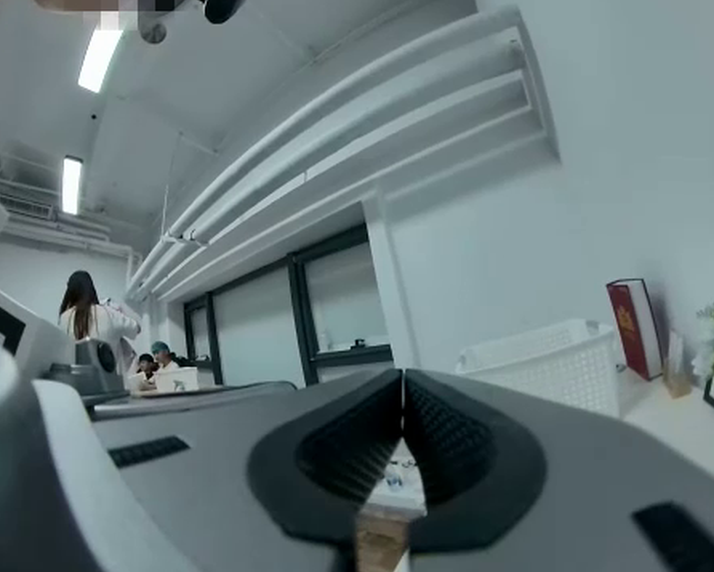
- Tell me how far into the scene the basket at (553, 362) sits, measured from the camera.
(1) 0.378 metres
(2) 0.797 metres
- (1)
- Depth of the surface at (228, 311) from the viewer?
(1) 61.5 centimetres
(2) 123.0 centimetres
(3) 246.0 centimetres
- (3)
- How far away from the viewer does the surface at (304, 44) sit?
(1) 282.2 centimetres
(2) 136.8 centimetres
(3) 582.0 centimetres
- (2)
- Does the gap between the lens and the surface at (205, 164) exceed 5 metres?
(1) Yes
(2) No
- (2)
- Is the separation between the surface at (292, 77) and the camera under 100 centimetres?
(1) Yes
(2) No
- (2)
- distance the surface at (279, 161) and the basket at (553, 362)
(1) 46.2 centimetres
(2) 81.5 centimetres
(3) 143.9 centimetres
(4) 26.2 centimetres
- (3)
